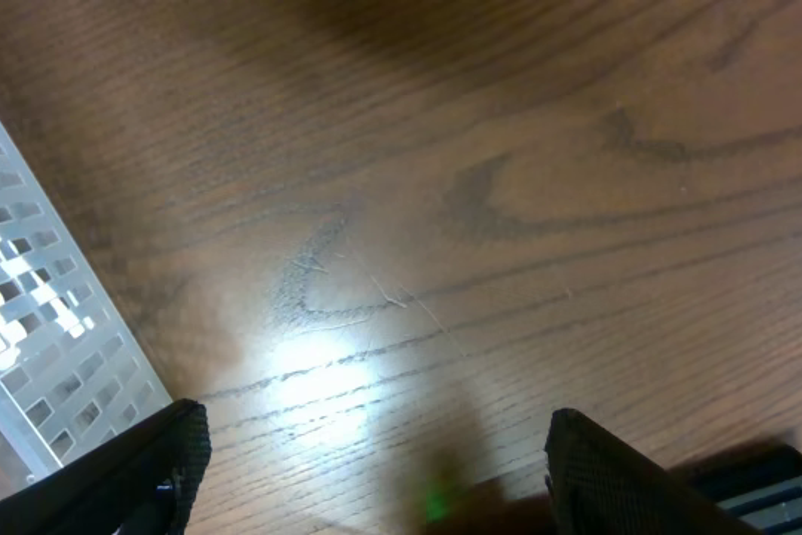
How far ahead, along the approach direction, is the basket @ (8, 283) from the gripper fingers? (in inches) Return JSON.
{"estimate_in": 3.2}
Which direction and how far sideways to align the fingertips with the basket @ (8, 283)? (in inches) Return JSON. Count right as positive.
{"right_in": -5.2}
